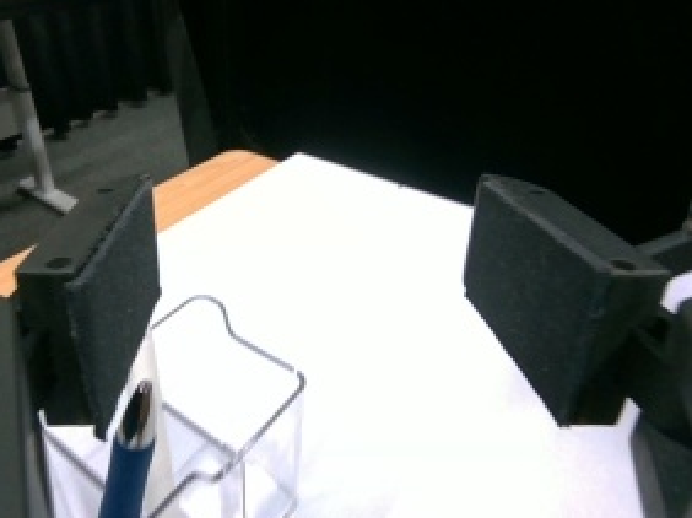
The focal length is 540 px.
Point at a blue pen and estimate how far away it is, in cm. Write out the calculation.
Pixel: (136, 433)
Edge pixels: (110, 452), (151, 460)
Span in pixels = sqrt((151 - 110)^2 + (460 - 452)^2) = 42 px
Real span ≈ 1.1 cm
Depth = focal length * real span / span in pixels = 540 * 1.1 / 42 = 14.1 cm
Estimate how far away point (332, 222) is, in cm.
47.4
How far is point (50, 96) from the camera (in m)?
2.195
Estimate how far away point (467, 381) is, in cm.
32.5
